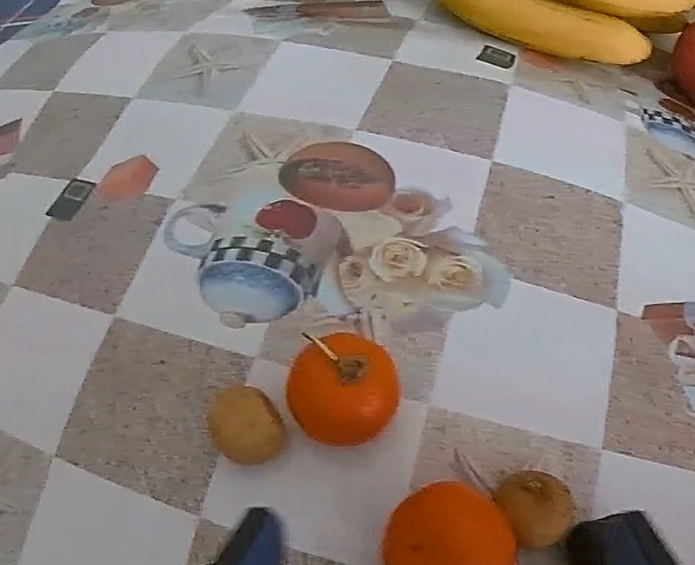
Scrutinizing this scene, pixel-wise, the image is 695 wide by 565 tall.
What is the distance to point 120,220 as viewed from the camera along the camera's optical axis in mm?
235

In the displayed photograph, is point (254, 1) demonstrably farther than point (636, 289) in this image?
Yes

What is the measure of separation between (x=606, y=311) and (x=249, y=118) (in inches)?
7.64

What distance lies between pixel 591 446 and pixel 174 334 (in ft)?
0.54

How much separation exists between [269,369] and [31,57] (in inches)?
12.12

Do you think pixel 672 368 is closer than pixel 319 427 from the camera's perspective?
No

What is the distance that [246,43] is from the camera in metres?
0.30

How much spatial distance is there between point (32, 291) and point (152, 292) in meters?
0.07

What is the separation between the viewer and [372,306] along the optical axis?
0.678 ft

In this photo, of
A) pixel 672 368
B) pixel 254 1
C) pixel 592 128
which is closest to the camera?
pixel 672 368

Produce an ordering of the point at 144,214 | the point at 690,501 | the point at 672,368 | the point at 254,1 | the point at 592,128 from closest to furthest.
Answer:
the point at 690,501 < the point at 672,368 < the point at 144,214 < the point at 592,128 < the point at 254,1

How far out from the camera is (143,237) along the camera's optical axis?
229 millimetres

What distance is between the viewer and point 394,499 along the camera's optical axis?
16.8 centimetres

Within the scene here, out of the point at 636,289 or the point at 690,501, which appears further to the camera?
the point at 636,289

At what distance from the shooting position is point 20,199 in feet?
0.82

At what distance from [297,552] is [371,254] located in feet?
0.39

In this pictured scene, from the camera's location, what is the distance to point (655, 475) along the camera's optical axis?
0.542 ft

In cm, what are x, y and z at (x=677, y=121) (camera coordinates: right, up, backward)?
(19.0, 10.5, -26.7)

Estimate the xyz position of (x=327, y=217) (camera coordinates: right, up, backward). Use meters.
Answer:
(-0.009, 0.028, -0.230)

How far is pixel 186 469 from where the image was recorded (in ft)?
0.58

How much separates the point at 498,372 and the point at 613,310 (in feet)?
0.20

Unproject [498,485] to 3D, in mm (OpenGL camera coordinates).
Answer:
(47, -63, -155)

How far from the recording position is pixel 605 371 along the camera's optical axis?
188 millimetres
